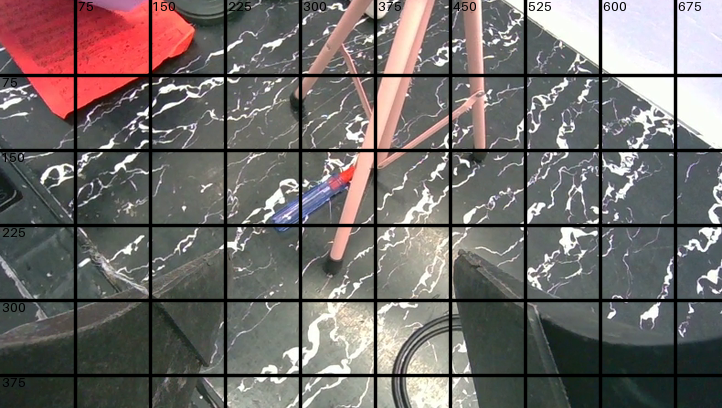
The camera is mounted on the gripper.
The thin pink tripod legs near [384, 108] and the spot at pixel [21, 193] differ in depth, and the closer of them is the thin pink tripod legs near [384, 108].
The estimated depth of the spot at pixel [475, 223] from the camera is nineteen inches.
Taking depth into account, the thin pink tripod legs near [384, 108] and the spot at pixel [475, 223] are ten inches apart.
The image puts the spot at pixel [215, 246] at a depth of eighteen inches.
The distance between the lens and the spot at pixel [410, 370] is sixteen inches.
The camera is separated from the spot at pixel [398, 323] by seventeen inches.
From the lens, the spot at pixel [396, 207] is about nineteen inches away.
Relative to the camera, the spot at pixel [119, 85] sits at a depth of twenty inches.
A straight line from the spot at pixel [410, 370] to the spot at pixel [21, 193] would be nineteen inches long.
